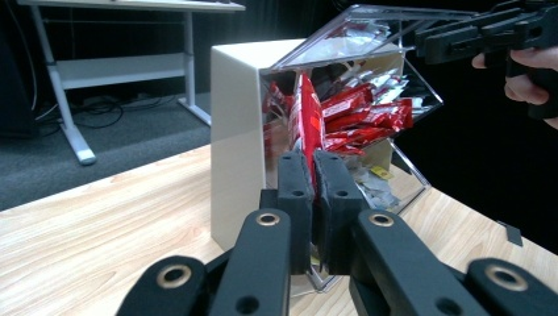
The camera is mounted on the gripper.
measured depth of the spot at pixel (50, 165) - 1.4 metres
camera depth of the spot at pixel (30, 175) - 1.3 metres
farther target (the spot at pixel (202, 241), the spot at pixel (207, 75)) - the spot at pixel (207, 75)
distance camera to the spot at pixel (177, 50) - 1.9 metres
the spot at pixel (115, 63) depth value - 1.6 metres
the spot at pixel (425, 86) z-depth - 0.4 metres
